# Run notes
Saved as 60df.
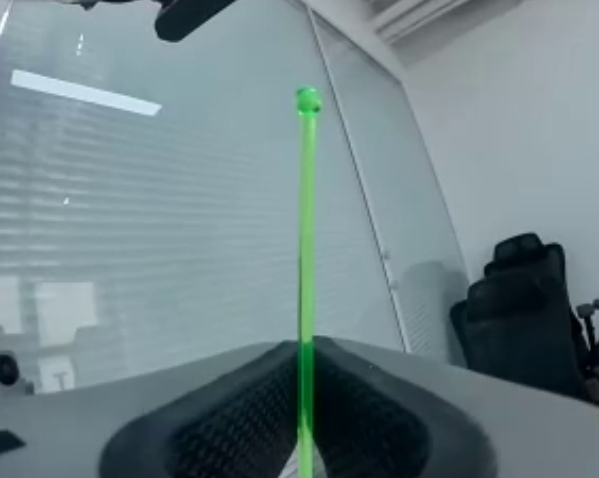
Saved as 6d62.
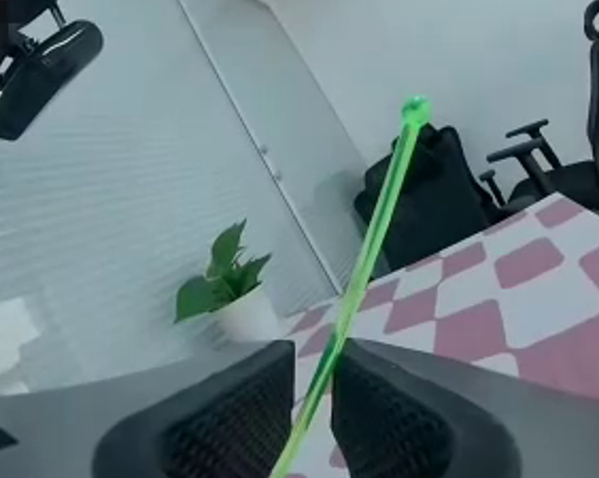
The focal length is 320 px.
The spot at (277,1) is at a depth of 214.2 centimetres.
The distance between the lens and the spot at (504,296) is 27.7 centimetres.
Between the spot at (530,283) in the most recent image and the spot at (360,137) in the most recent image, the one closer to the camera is the spot at (530,283) in the most recent image.
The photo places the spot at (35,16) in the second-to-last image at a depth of 41.8 centimetres.
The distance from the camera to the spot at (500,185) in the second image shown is 185.6 centimetres.
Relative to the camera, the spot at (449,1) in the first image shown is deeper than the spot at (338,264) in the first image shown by 78.7 centimetres.
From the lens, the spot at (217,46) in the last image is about 113.4 centimetres away.
